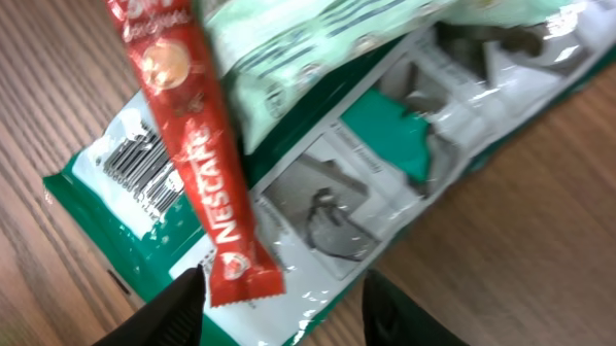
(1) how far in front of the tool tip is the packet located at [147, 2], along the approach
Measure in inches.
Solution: 2.2
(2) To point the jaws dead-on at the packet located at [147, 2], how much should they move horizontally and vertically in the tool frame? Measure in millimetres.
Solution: left 47, up 74
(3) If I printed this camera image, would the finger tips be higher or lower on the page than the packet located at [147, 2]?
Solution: lower
